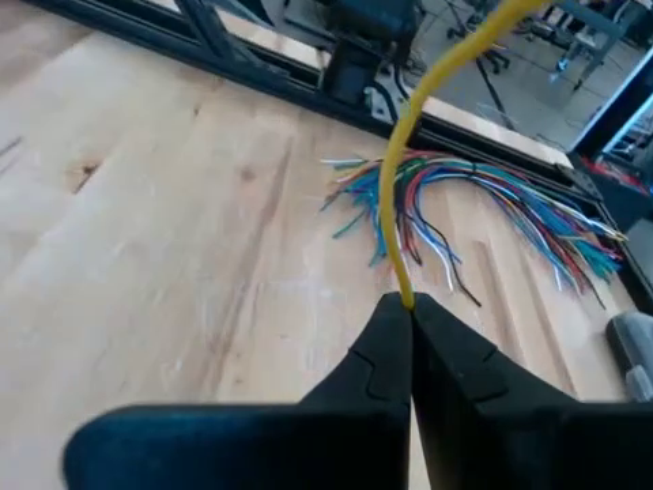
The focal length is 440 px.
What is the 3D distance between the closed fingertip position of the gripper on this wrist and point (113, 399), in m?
0.180

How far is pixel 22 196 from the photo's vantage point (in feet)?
0.952

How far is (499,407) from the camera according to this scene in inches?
2.17

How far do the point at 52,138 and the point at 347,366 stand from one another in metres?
0.345

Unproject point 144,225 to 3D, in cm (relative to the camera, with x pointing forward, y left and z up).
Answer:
(30.6, 12.0, 1.3)

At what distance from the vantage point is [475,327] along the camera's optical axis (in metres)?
0.342

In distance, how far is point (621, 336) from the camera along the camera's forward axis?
367 mm

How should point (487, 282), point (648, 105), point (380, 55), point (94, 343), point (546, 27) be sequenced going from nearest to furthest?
point (94, 343), point (487, 282), point (380, 55), point (648, 105), point (546, 27)

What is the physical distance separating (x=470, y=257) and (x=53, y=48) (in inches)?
16.41

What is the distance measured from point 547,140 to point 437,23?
4.338ft

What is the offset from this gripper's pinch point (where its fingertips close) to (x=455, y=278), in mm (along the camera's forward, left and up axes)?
(266, -91, -11)

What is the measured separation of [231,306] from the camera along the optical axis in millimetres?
284

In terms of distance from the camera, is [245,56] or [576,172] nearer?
[245,56]

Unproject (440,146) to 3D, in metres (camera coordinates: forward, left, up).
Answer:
(0.505, -0.133, 0.115)

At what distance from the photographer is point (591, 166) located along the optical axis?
178.4 cm

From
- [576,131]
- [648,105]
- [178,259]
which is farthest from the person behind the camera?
[576,131]

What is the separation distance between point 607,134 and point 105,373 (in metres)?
2.244

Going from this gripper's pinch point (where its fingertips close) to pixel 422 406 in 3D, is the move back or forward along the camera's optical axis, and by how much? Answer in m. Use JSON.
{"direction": "back", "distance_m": 0.022}

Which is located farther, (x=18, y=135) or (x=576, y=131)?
(x=576, y=131)

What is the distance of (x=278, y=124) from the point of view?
0.449m

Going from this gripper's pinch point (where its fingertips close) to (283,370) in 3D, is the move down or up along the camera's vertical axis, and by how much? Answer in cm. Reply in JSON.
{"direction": "down", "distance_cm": 5.6}

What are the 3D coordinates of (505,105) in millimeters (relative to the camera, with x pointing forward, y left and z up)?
(2981, -1256, 977)

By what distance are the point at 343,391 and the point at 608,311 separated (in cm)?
45.7

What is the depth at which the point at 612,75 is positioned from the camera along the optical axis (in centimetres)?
379.2

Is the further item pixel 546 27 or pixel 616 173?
pixel 546 27

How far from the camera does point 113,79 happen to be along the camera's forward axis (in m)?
0.406

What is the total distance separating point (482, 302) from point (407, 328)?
308 mm
